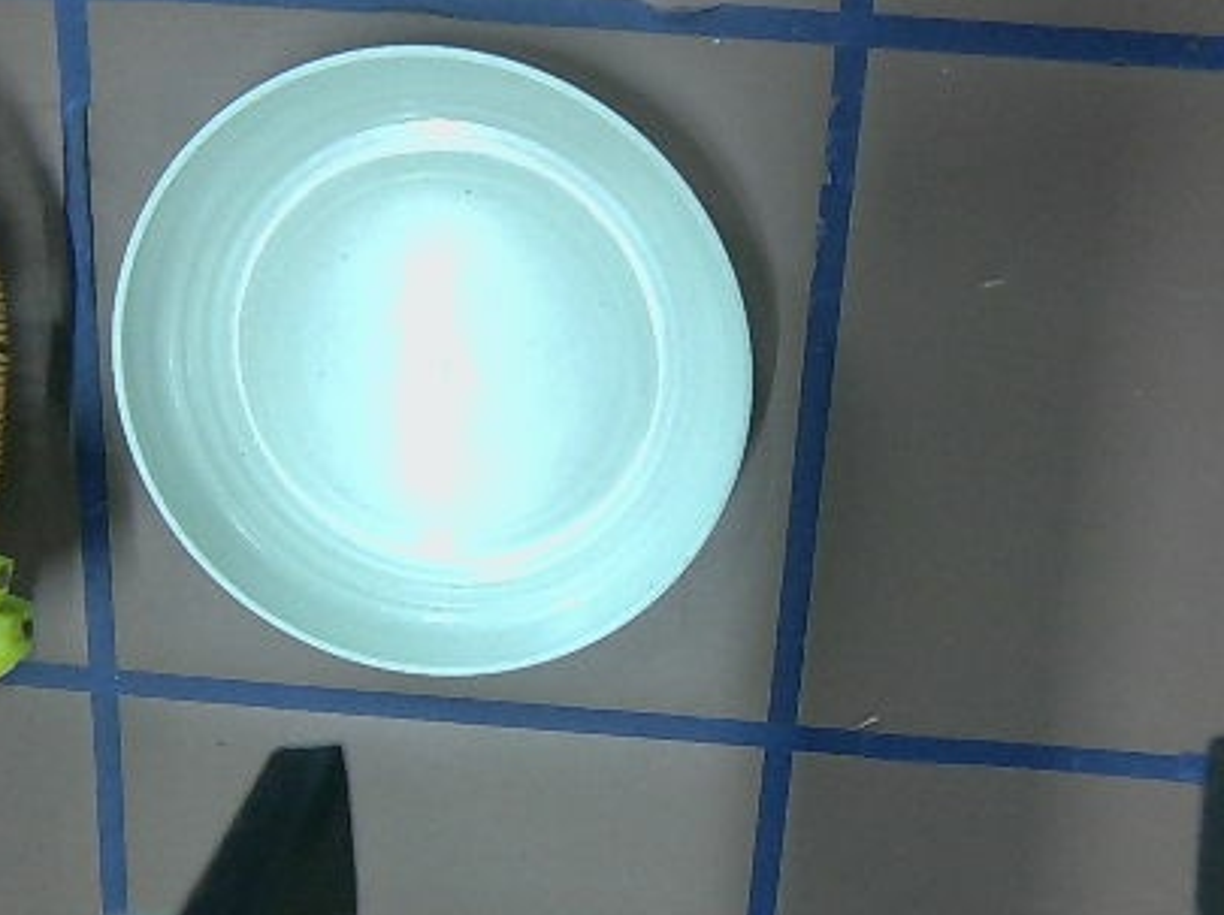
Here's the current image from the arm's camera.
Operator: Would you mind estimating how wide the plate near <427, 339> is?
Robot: 19.5 centimetres
